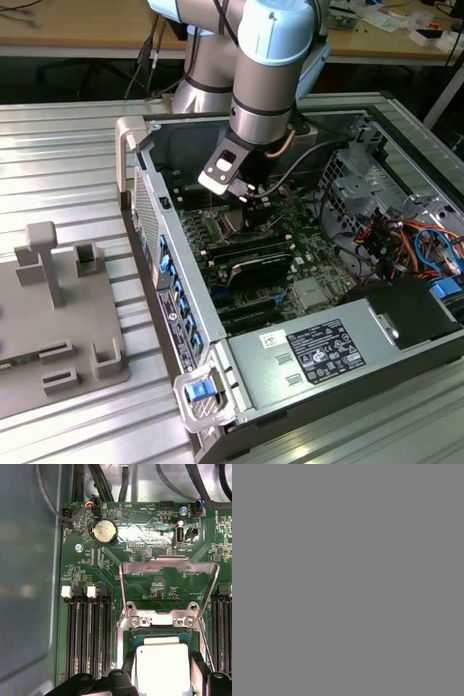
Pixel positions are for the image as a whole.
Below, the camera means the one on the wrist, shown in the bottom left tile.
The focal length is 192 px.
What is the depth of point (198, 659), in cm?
13.8
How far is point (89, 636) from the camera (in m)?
0.16
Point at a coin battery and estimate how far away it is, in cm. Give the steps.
Position in the image: (103, 530)
Opposite edges: (95, 522), (114, 542)
Size in the image = √((114 - 95)² + (542 - 522)²) = 28 px
Actual size ≈ 2.5 cm
Depth = focal length × actual size / size in the image = 192 × 2.5 / 28 = 17.1 cm
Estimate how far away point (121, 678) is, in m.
0.10
